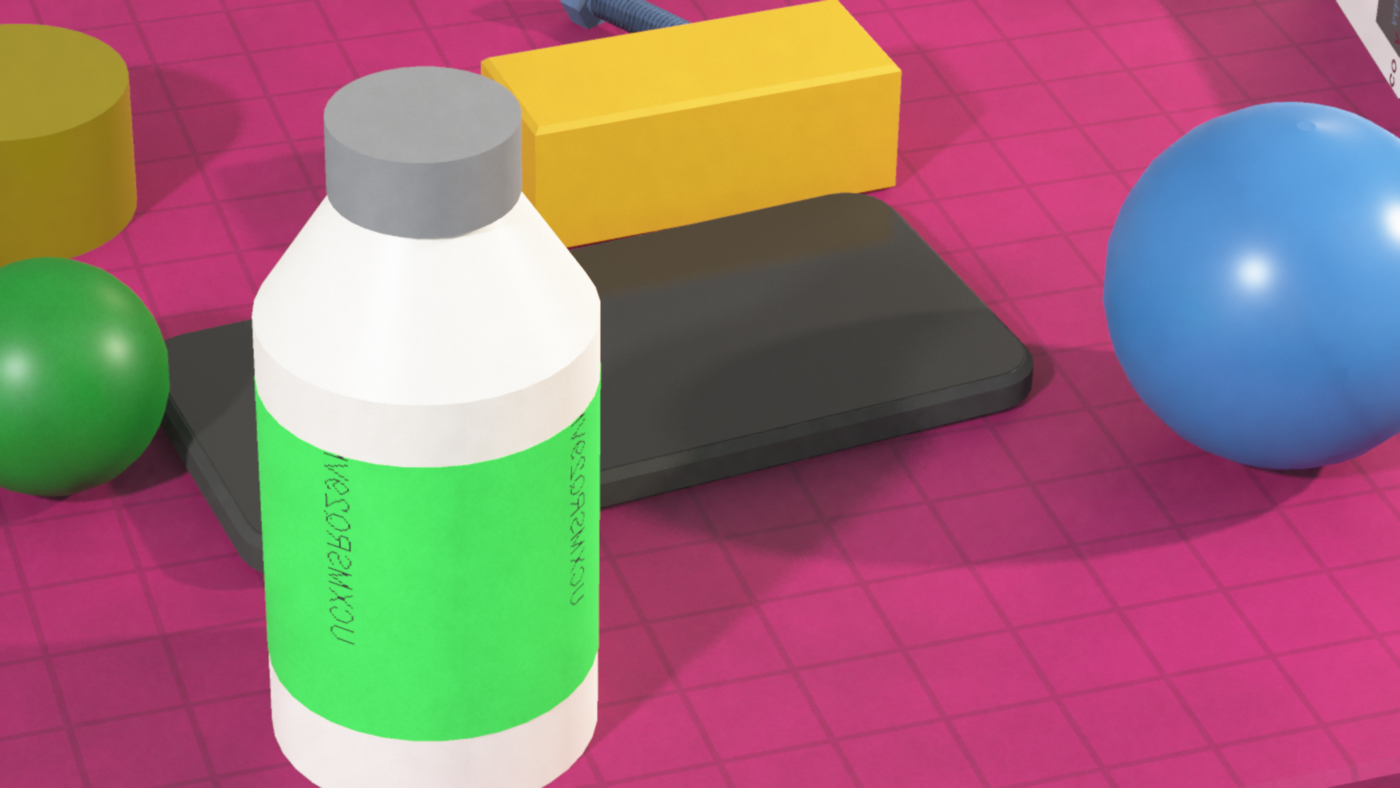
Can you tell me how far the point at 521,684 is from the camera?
0.628 metres

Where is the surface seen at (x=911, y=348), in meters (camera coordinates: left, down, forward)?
(-0.040, -0.009, 0.741)

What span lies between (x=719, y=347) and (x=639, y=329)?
0.053 ft

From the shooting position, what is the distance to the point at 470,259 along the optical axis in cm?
59.4

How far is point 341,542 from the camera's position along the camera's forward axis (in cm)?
61.0

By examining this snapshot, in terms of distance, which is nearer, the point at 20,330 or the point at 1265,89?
the point at 20,330

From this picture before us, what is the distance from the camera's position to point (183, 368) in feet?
2.396

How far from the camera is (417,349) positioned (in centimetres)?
59.3

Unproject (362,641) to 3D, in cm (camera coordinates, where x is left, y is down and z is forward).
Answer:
(5.3, 3.9, 61.9)

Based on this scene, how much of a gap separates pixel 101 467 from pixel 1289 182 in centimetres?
21.5

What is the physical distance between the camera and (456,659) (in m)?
0.620

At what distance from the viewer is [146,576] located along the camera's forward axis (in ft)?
2.261

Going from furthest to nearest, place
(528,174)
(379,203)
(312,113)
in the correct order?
(312,113), (528,174), (379,203)

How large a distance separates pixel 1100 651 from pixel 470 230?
0.150m

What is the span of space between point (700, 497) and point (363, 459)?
12.5 cm

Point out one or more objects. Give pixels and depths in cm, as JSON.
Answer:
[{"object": "ball", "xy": [74, 376], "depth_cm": 68.3}, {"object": "block", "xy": [702, 120], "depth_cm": 77.9}]

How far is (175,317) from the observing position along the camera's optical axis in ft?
2.495

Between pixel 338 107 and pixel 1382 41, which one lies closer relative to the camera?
pixel 338 107
